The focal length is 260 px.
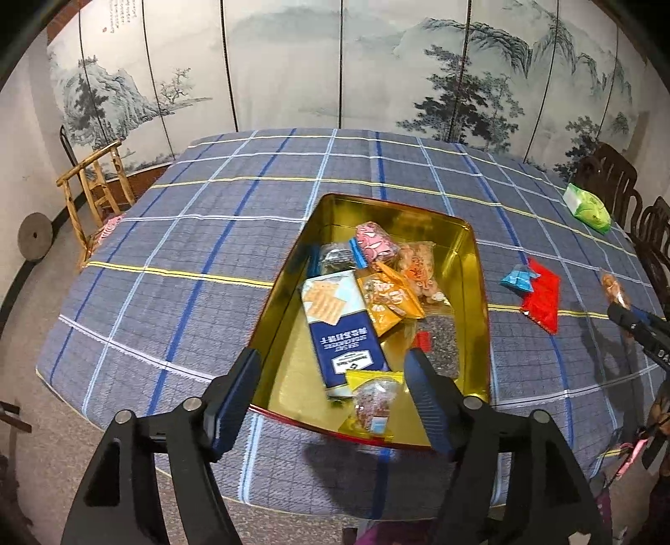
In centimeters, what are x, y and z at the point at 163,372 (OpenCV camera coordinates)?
(-16.4, 8.4, 19.9)

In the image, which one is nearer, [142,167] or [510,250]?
[510,250]

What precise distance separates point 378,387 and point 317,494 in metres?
0.10

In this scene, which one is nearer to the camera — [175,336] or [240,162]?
[175,336]

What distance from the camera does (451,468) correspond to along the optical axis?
0.15 metres

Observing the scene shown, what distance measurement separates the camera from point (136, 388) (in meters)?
0.18

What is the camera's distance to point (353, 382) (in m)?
0.18

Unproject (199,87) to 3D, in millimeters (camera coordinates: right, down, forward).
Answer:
(-639, -942, 832)

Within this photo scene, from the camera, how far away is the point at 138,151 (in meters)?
1.09

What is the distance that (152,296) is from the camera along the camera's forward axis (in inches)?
9.95

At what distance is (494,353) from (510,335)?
0.03 meters

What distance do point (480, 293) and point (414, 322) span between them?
0.221ft

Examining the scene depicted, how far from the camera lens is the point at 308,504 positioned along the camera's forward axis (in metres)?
0.14

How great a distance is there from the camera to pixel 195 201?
37.1 cm

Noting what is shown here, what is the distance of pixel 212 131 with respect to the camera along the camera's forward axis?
1.03m

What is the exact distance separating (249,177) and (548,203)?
630 millimetres

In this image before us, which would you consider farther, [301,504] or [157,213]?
[157,213]
